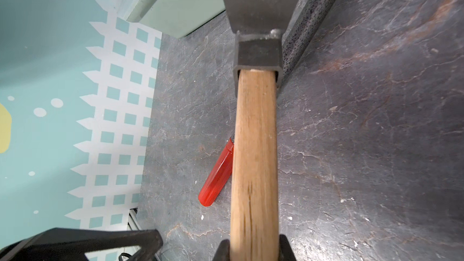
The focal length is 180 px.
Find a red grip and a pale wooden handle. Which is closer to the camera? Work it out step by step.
Red grip: at (220, 173), depth ≈ 24.6 cm
Pale wooden handle: at (254, 211), depth ≈ 8.0 cm
Compare the depths: 8.0 < 24.6
Closer to the camera: pale wooden handle
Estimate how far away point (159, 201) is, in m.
0.437
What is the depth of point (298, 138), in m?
0.196
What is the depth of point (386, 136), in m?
0.143
